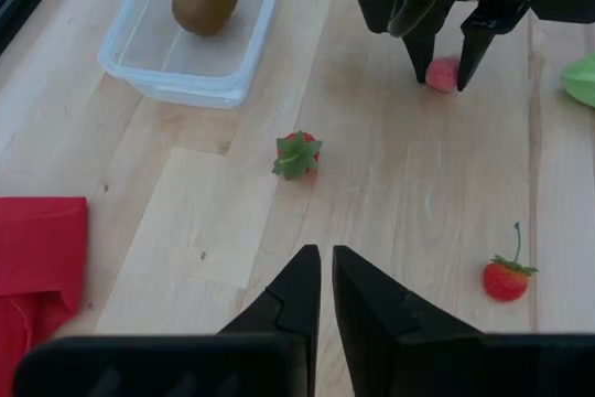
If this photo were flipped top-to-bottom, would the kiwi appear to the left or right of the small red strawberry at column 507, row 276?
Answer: left
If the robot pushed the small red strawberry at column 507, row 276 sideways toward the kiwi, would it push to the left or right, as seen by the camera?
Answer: left
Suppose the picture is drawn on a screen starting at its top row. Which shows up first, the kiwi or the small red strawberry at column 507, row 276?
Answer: the kiwi
